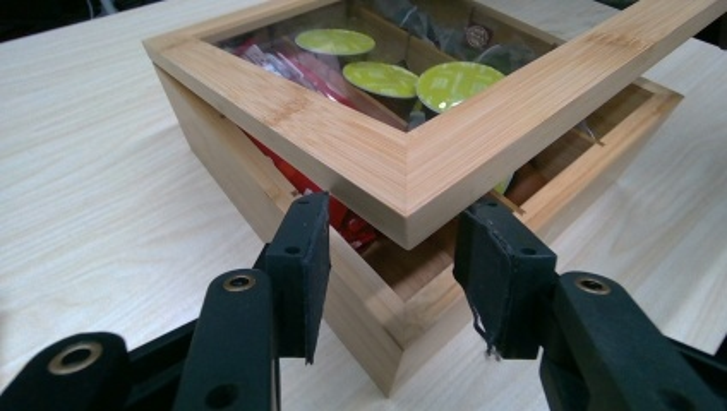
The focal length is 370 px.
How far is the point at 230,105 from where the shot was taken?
0.16 metres

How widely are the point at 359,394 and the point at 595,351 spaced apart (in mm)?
152

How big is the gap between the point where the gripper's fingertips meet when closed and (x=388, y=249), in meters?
0.11

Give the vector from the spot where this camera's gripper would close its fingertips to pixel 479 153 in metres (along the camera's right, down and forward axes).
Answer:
(0.020, -0.021, -0.018)

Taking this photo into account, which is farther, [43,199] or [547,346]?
[43,199]

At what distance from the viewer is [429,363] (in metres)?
0.19

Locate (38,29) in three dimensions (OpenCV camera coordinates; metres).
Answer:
(-1.280, -0.694, 1.459)

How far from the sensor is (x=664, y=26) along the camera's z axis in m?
0.16

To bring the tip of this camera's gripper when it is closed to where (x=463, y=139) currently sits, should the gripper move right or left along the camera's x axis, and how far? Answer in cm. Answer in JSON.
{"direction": "right", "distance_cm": 1.7}

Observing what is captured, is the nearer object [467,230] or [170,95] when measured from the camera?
[467,230]

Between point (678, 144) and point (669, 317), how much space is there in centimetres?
16.7

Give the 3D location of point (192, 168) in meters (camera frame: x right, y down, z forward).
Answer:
(-0.127, -0.028, 0.275)

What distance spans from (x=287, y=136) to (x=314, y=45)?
0.15 metres

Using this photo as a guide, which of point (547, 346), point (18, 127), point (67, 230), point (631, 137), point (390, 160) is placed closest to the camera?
point (547, 346)

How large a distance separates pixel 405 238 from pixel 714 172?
322mm

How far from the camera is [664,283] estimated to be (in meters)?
0.22

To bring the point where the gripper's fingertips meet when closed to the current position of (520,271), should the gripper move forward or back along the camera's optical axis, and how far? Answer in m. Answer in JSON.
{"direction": "back", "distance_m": 0.043}

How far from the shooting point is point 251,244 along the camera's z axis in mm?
235

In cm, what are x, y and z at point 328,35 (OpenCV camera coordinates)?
(-2.4, -11.6, 25.3)

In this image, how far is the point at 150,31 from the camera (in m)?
0.41

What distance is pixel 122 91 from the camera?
335 millimetres

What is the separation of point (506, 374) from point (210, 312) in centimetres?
17.5

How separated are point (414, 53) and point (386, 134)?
17.9 centimetres

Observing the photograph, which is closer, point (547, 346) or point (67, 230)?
point (547, 346)

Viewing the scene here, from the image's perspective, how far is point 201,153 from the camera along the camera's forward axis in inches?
10.08

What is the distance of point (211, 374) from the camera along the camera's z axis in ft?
0.16

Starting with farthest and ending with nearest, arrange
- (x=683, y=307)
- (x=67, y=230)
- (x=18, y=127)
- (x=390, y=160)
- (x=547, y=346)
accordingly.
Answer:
1. (x=18, y=127)
2. (x=67, y=230)
3. (x=683, y=307)
4. (x=390, y=160)
5. (x=547, y=346)
